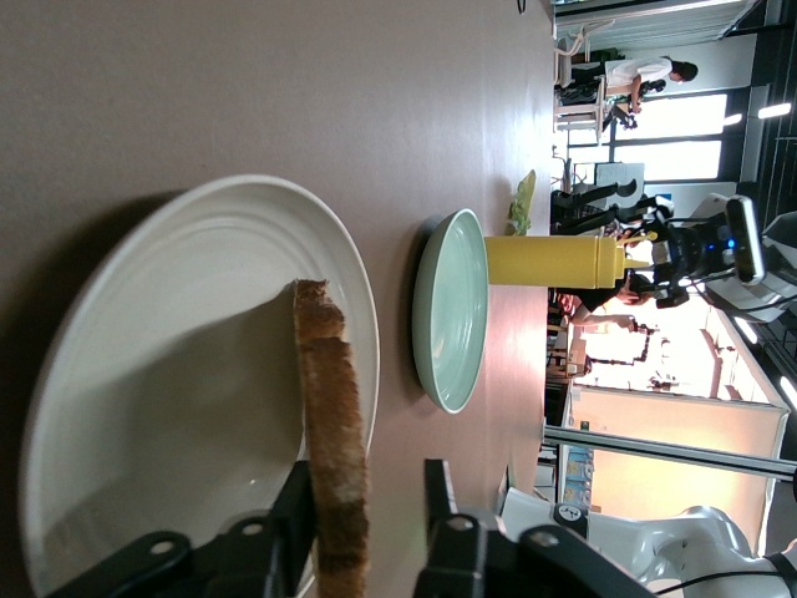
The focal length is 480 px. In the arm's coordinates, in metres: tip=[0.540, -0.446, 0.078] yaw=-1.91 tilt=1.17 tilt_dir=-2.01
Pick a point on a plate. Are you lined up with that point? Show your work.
Plate: at (165, 420)
Spot straight below the gripper: (198, 448)
Error right in the picture ≈ -0.014 m
Error up in the picture ≈ 0.017 m
Picture right, in the arm's axes = (cos(yaw), sin(yaw)) = (cos(-1.91), sin(-1.91)) = (-0.333, -0.943)
Picture up, in the arm's axes = (-sin(yaw), cos(yaw)) = (0.943, -0.333)
Move = error right × picture right + error up × picture up = -0.014 × (-0.333, -0.943) + 0.017 × (0.943, -0.333) = (0.021, 0.008) m
New position = tip + move = (0.540, -0.446) + (0.021, 0.008) = (0.561, -0.438) m
Length of the move = √(0.021² + 0.008²) = 0.022 m
Lined up (within 0.02 m)? 0.022 ≥ 0.02, so no
